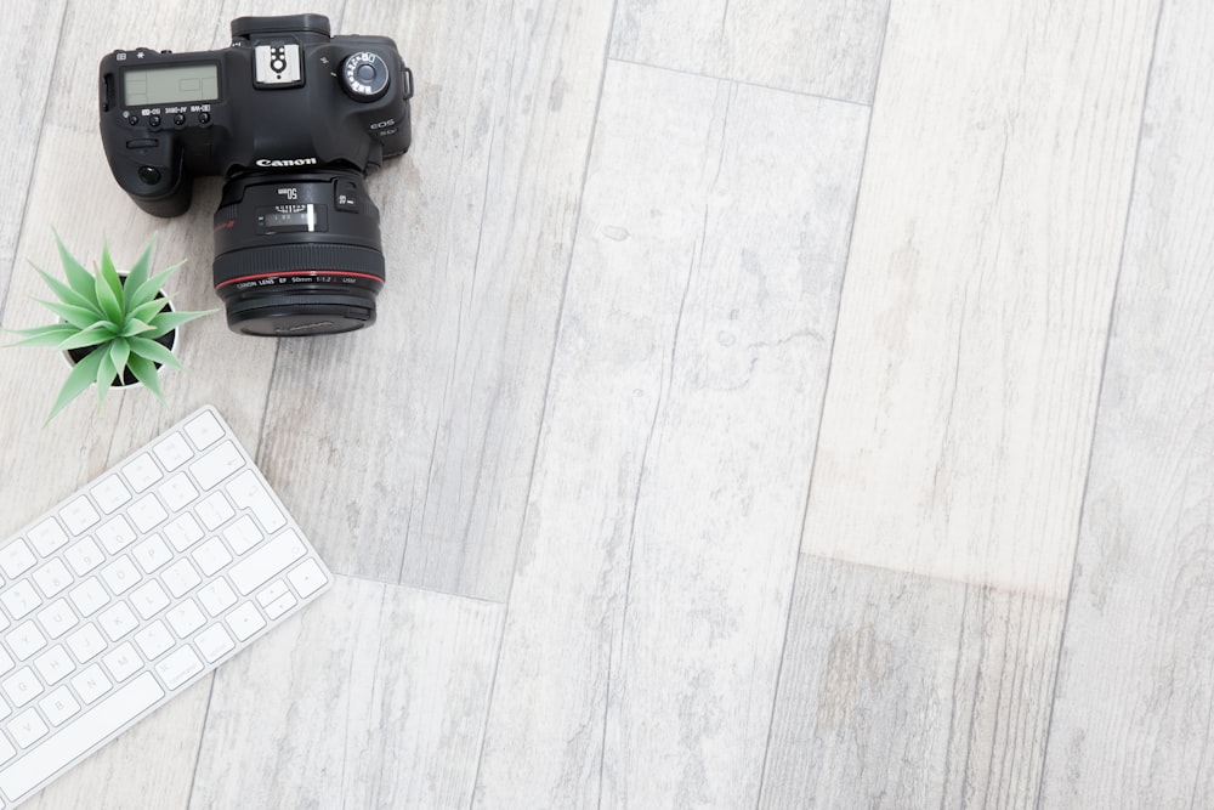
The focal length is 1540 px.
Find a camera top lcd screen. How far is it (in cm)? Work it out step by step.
Pixel: (170, 85)
Endpoints: (123, 89), (219, 80)
Span in pixels = √((219 - 123)² + (89 - 80)²) = 96 px
Real span ≈ 4.7 cm
Depth = focal length · real span / span in pixels = 1540 · 4.7 / 96 = 75.4 cm
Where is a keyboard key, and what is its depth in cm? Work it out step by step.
Pixel: (267, 561)
Endpoints: (234, 584), (300, 539)
Span in pixels = √((300 - 234)² + (584 - 539)²) = 80 px
Real span ≈ 4.2 cm
Depth = focal length · real span / span in pixels = 1540 · 4.2 / 80 = 80.8 cm
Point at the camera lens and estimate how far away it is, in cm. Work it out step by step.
Pixel: (298, 253)
Endpoints: (220, 202), (374, 304)
Span in pixels = √((374 - 220)² + (304 - 202)²) = 185 px
Real span ≈ 9.2 cm
Depth = focal length · real span / span in pixels = 1540 · 9.2 / 185 = 76.6 cm
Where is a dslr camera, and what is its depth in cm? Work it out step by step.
Pixel: (268, 160)
Endpoints: (198, 51), (373, 321)
Span in pixels = √((373 - 198)² + (321 - 51)²) = 322 px
Real span ≈ 15.8 cm
Depth = focal length · real span / span in pixels = 1540 · 15.8 / 322 = 75.6 cm
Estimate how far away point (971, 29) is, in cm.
85.4
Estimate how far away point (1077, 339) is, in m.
0.850
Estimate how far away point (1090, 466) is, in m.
0.848
